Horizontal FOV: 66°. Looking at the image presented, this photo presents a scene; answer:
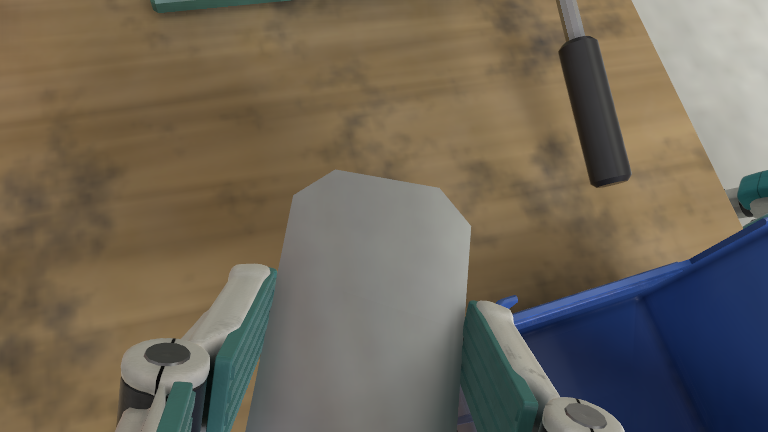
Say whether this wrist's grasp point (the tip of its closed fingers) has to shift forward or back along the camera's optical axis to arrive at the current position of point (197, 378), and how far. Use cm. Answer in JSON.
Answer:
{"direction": "back", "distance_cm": 5.2}

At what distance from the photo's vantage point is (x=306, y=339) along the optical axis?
0.581ft

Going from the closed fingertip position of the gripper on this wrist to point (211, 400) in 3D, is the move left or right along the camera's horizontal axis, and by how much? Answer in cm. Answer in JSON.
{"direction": "left", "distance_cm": 3.2}

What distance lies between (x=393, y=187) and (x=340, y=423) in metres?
0.077

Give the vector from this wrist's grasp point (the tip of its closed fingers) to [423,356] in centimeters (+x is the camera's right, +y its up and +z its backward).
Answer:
(1.6, -0.6, -1.2)

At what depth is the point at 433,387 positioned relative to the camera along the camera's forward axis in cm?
17.7

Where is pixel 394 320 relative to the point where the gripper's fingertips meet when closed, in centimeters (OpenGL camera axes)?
(0.8, 0.5, -1.5)

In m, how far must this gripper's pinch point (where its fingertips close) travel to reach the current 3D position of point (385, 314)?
0.017

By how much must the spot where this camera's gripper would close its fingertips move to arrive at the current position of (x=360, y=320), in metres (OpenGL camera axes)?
(-0.003, 0.005, -0.013)

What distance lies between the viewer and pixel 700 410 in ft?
1.139

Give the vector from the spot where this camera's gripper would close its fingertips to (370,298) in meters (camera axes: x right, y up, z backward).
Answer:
(0.000, 0.011, -0.016)

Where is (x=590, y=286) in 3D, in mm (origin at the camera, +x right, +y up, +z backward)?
(132, -45, -378)

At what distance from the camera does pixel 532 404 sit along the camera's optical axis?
130mm

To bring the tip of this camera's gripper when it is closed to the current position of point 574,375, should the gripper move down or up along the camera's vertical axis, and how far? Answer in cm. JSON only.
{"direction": "down", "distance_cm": 5.7}

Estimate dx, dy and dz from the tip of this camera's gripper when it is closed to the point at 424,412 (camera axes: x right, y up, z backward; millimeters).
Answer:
(16, -21, -6)

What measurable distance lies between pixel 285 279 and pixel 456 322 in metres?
0.055

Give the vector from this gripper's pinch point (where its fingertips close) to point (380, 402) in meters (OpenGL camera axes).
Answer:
(0.003, -0.018, -0.005)

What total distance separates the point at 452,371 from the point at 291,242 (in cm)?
6.4

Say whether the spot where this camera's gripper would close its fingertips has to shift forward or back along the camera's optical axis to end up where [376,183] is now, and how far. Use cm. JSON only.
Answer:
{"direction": "forward", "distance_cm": 3.1}

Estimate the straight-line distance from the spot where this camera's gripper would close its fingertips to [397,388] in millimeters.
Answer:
18
